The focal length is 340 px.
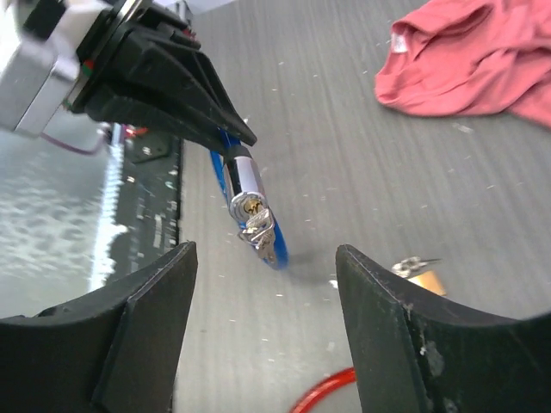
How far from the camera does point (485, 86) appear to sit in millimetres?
370

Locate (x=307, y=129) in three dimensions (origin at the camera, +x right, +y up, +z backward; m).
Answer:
(0.051, 0.112, -0.470)

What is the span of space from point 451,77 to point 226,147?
0.335 m

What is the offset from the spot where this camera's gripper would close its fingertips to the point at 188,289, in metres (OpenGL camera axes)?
(-0.031, -0.014, 0.015)

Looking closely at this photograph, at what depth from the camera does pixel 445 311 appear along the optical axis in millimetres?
74

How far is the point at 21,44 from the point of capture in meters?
0.120

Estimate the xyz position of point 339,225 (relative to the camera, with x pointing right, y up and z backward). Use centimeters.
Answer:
(8.0, -1.8, -39.5)

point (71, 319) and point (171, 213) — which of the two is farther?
point (171, 213)

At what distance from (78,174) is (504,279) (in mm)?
617

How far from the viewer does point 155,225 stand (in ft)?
1.558

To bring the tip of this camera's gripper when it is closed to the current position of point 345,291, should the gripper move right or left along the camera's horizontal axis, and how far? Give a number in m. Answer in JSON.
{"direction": "right", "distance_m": 0.031}

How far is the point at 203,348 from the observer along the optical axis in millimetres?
379

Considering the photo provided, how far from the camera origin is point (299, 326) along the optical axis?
14.13 inches

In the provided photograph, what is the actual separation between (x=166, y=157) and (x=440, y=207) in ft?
1.277

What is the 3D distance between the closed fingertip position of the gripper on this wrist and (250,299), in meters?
0.254

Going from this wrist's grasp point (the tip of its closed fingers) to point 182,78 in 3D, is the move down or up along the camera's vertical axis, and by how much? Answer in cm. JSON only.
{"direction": "up", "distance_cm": 9.8}

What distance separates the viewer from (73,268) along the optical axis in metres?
0.483

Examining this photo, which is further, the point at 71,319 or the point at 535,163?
the point at 535,163

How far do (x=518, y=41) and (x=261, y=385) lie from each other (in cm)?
45.0

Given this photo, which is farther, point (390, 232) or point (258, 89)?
point (258, 89)

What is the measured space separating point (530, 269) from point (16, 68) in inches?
16.01

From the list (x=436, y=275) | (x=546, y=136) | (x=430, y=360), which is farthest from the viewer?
(x=546, y=136)

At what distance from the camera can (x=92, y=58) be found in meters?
0.176

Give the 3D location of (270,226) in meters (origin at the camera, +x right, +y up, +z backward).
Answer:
(0.000, -0.010, -0.203)

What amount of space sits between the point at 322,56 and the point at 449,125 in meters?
0.225

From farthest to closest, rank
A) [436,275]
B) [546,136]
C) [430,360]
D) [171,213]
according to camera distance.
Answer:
[171,213] > [546,136] > [436,275] > [430,360]

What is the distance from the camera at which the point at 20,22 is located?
118 millimetres
